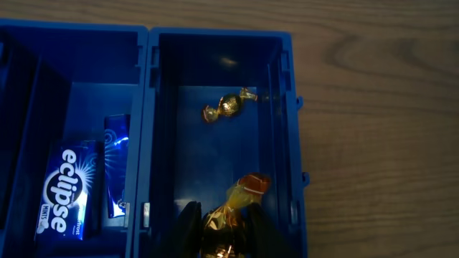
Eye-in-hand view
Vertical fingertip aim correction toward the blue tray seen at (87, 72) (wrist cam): Up
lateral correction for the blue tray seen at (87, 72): Left
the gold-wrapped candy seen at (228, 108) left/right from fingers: 0.1 inches to the left
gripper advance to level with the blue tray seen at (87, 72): 5.0 inches
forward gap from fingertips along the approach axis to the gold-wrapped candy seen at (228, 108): 5.2 inches
